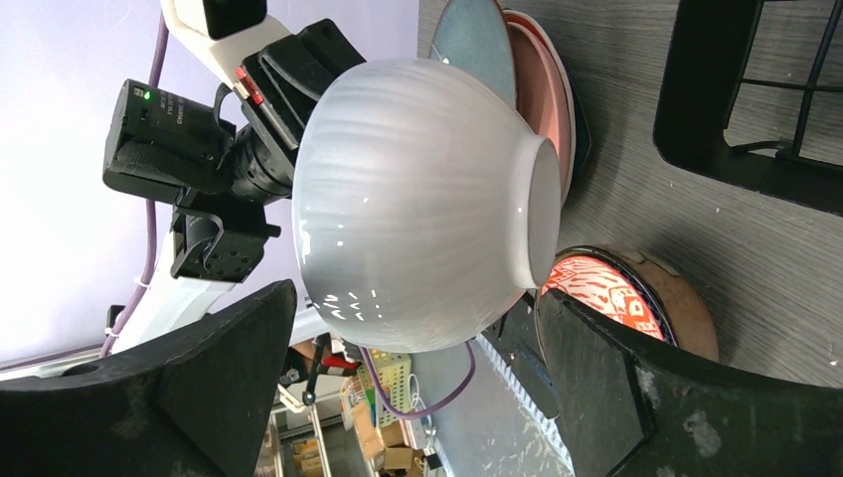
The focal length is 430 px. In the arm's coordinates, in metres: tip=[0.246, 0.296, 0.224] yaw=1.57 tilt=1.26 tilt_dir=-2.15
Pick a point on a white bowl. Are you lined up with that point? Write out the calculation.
White bowl: at (428, 191)
Going straight down, the gripper lands at: (796, 227)
Gap right in the image ~ 0.015 m (as if seen from straight overhead; perspective puts the point's pixel left of the landing spot)
Gap up in the image ~ 0.038 m
Image right, in the arm's axes = (cos(yaw), sin(yaw)) = (cos(1.57), sin(1.57)) = (0.001, 1.000)
Image up, in the arm's axes = (-sin(yaw), cos(yaw)) = (-1.000, 0.001)
Move = gap right * image right + gap up * image up = 0.015 * (0.001, 1.000) + 0.038 * (-1.000, 0.001) = (-0.038, 0.015) m
Goal = tip + move = (0.246, 0.296) + (-0.038, 0.015) = (0.208, 0.311) m
Length of the move = sqrt((-0.038)**2 + 0.015**2) = 0.041 m
Lined up (within 0.02 m)? 0.041 >= 0.02, so no
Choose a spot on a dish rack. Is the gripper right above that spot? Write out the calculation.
Dish rack: at (767, 166)
Going straight down, the gripper lands at: (796, 227)
Gap right in the image ~ 0.002 m
Gap up in the image ~ 0.034 m
Image right, in the arm's axes = (cos(yaw), sin(yaw)) = (cos(1.57), sin(1.57)) = (0.001, 1.000)
Image up, in the arm's axes = (-sin(yaw), cos(yaw)) = (-1.000, 0.001)
Move = gap right * image right + gap up * image up = 0.002 * (0.001, 1.000) + 0.034 * (-1.000, 0.001) = (-0.034, 0.002) m
Goal = tip + move = (0.246, 0.296) + (-0.034, 0.002) = (0.212, 0.298) m
Length of the move = sqrt((-0.034)**2 + 0.002**2) = 0.034 m
Lined up (within 0.02 m)? 0.034 >= 0.02, so no
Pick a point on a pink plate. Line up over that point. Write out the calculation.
Pink plate: at (543, 101)
Going straight down, the gripper lands at: (796, 227)
Gap right in the image ~ -0.150 m
Gap up in the image ~ 0.058 m
Image right, in the arm's axes = (cos(yaw), sin(yaw)) = (cos(1.57), sin(1.57)) = (0.001, 1.000)
Image up, in the arm's axes = (-sin(yaw), cos(yaw)) = (-1.000, 0.001)
Move = gap right * image right + gap up * image up = -0.150 * (0.001, 1.000) + 0.058 * (-1.000, 0.001) = (-0.058, -0.150) m
Goal = tip + move = (0.246, 0.296) + (-0.058, -0.150) = (0.188, 0.146) m
Length of the move = sqrt((-0.058)**2 + (-0.150)**2) = 0.161 m
Lined up before the move (within 0.02 m)? 0.161 >= 0.02, so no
